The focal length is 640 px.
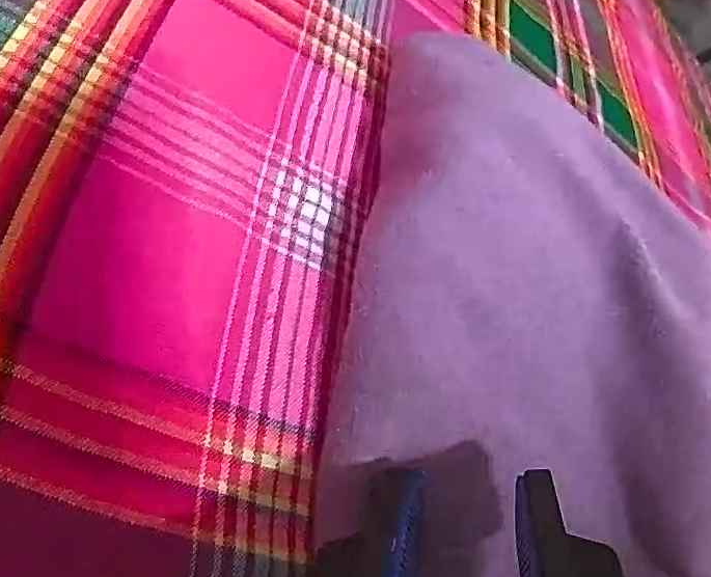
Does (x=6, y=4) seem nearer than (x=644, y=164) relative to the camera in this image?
Yes

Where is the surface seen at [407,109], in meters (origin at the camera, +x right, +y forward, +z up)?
(0.014, 0.177, 0.051)

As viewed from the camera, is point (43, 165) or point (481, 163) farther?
point (481, 163)

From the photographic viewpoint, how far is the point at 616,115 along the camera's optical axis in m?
0.325

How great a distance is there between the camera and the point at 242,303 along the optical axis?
0.130 meters

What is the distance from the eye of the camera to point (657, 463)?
15.6cm

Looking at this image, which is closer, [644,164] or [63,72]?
[63,72]

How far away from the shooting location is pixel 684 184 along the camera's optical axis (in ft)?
1.218

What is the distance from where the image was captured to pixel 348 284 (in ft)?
0.494

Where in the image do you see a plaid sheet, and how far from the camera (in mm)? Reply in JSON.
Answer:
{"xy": [66, 76], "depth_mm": 121}

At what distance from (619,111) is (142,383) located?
12.45 inches

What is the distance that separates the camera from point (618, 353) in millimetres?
160

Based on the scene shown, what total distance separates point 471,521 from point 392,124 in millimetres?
110

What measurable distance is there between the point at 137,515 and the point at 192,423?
2.0cm

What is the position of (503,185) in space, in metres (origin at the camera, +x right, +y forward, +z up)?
(0.038, 0.161, 0.027)

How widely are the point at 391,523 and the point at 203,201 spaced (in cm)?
7.6

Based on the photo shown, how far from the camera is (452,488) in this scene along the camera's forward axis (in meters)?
0.126

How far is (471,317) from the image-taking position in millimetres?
145

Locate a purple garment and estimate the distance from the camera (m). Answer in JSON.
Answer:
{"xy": [534, 273], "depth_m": 0.155}
